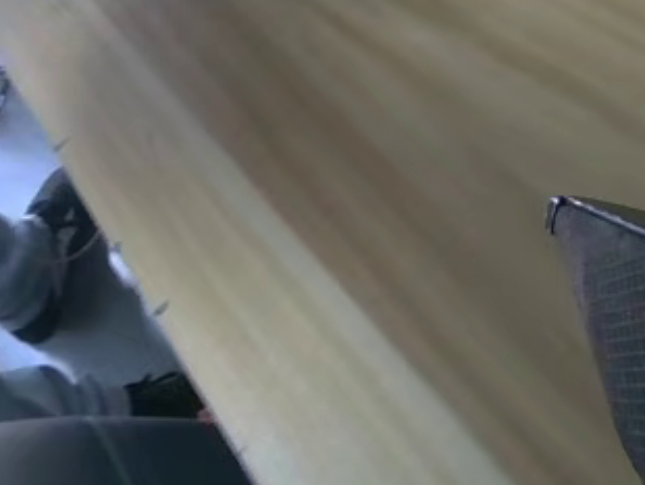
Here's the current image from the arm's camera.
How much distance separates the camera from the point at (398, 263)? I need it in mm. Digits only.
=> 233
What's the camera's distance to the point at (159, 184)? I need it in mm. Digits only.
=> 280
In terms of depth, which comes first from the camera: the point at (369, 113) or the point at (92, 157)?
=> point at (369, 113)
i need the depth for the point at (290, 173)
I need it in mm. Digits only.
=> 260
Compute the depth of the point at (390, 128) in camera coordinates. I need it in mm. Digits only.
=> 251
Say the depth of the point at (342, 294). I need it in mm. Digits only.
=> 236
